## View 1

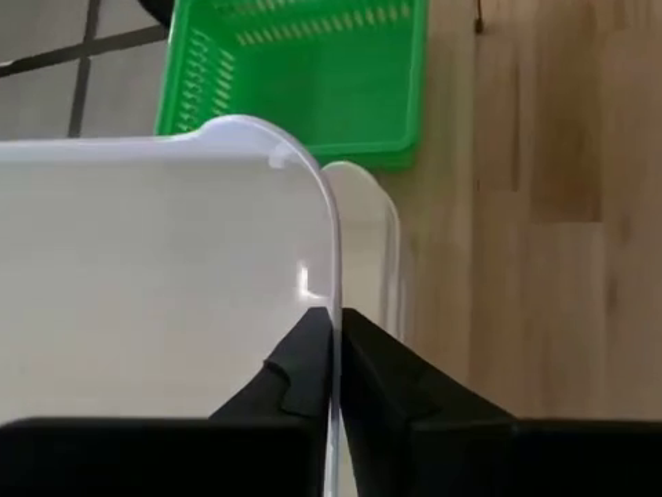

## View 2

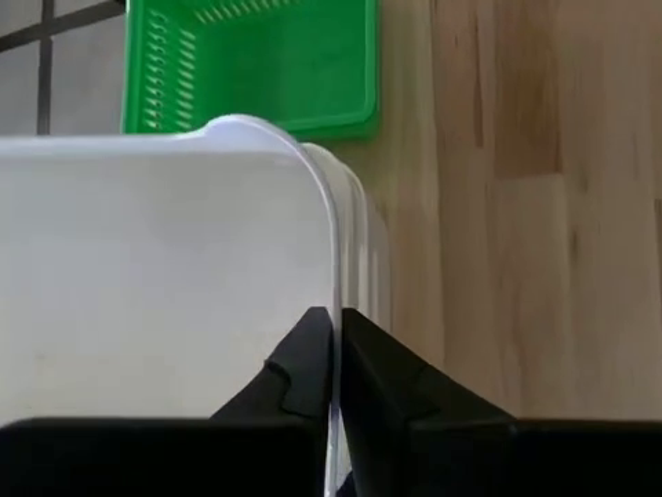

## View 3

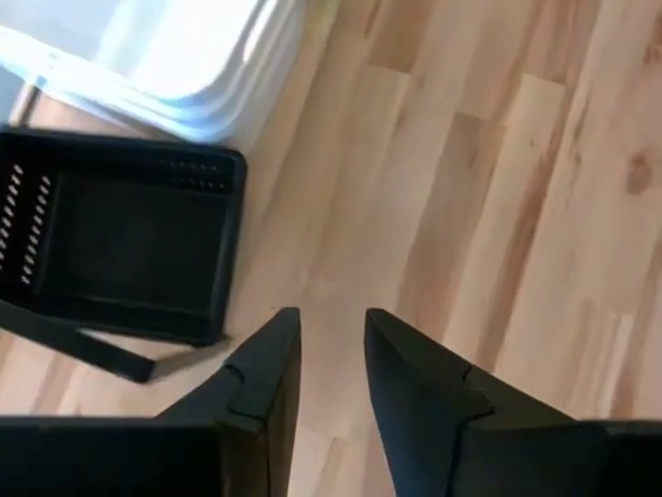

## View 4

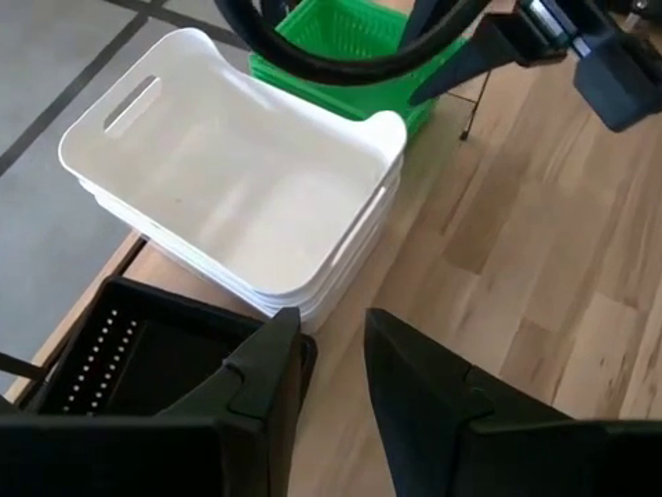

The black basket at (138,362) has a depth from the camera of 33.7 centimeters.
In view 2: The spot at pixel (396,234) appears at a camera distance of 31.2 centimeters.
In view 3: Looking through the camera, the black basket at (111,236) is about 32.3 centimeters away.
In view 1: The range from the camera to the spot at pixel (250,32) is 35.9 centimeters.
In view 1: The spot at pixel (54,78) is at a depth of 179.8 centimeters.
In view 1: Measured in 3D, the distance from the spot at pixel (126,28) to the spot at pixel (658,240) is 193.4 centimeters.
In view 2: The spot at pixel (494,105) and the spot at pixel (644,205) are 10.4 centimeters apart.
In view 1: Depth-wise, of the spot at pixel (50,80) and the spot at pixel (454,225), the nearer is the spot at pixel (454,225).
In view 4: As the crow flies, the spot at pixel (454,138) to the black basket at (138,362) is 37.0 centimeters.
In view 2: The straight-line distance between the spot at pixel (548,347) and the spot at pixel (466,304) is 5.2 centimeters.
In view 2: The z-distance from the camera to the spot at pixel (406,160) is 31.3 centimeters.
